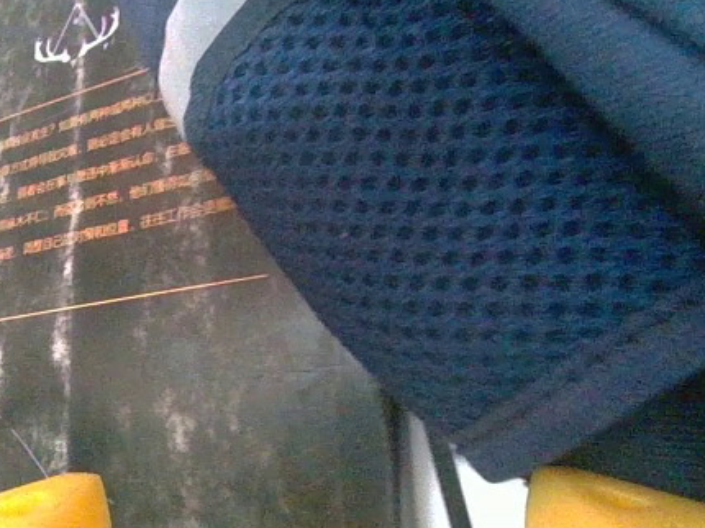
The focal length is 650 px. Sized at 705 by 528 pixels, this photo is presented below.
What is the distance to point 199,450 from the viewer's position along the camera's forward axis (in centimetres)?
12.8

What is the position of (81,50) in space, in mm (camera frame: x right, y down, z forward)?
(-69, -55, 160)

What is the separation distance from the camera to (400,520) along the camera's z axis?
116 mm

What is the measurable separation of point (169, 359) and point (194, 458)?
2.1 cm

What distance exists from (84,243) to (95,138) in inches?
1.03

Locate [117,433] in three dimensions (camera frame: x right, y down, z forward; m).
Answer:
(-0.050, 0.036, 0.134)

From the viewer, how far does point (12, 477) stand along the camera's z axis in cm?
13.8

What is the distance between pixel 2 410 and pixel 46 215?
4.7 cm

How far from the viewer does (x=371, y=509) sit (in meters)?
0.117

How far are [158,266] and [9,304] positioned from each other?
0.042 metres

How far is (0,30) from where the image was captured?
17.3 centimetres

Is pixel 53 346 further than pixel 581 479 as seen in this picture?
Yes

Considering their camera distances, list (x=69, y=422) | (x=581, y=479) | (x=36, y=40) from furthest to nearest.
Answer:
(x=36, y=40) > (x=69, y=422) > (x=581, y=479)

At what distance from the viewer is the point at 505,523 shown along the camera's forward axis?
0.110 metres

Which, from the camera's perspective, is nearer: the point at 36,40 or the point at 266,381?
the point at 266,381

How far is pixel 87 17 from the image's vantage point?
162 millimetres

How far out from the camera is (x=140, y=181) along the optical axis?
145 mm

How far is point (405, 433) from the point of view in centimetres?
11.9

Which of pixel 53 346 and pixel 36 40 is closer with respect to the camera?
pixel 53 346

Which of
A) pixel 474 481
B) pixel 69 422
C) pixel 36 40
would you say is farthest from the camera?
pixel 36 40

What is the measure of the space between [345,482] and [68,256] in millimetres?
83

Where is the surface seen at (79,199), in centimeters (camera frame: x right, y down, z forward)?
(-6.5, -1.5, 15.0)
